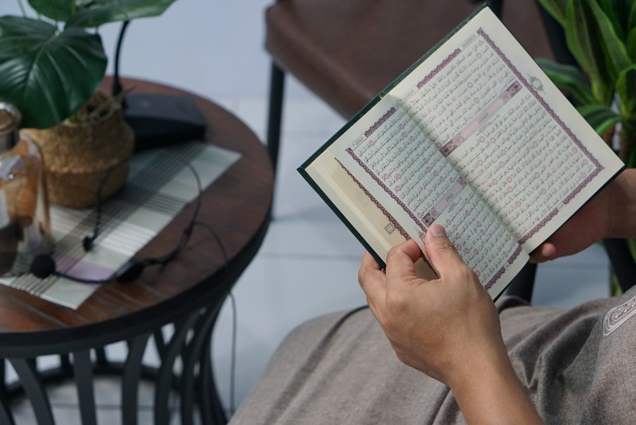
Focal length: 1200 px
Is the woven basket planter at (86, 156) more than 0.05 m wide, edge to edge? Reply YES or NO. YES.
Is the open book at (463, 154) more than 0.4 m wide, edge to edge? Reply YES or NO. NO.
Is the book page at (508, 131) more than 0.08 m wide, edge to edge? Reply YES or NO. YES.
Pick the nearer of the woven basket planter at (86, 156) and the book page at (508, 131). The book page.
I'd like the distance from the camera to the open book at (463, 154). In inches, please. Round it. Approximately 43 in.
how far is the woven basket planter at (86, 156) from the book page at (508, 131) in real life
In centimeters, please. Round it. Approximately 46 cm.
